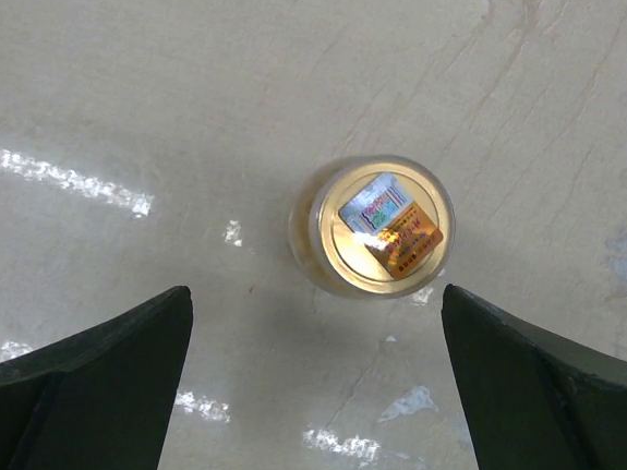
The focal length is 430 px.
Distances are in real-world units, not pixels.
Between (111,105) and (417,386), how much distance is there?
0.202 meters

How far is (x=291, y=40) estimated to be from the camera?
21.0 cm

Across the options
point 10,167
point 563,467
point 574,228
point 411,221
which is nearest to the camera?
point 563,467

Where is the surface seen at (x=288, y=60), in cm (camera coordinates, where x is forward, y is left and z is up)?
(21.0, 1.2, 8.5)

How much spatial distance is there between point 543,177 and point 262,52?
0.157 metres

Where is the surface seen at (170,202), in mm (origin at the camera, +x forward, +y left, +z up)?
(204, 67, 15)

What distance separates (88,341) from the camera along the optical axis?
92 mm

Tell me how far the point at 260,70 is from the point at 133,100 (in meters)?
0.061

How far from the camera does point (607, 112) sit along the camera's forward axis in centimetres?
22.5

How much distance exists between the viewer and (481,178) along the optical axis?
0.218 m

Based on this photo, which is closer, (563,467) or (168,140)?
(563,467)

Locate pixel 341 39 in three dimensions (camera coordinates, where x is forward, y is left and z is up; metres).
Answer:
(0.212, -0.014, 0.096)

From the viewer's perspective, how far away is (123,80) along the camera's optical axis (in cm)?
20.2

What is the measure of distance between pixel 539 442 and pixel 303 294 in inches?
5.39

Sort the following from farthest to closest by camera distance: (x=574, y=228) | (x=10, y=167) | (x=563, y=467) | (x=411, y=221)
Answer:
(x=574, y=228) → (x=10, y=167) → (x=411, y=221) → (x=563, y=467)

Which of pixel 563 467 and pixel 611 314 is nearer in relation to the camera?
pixel 563 467

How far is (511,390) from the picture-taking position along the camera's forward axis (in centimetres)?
9.4

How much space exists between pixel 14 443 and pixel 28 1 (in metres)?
0.212

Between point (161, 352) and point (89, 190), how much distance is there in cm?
11.5

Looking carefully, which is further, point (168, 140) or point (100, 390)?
point (168, 140)

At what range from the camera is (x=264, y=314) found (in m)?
0.208

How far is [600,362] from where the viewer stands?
0.082 metres

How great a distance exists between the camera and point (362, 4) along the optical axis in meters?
0.213
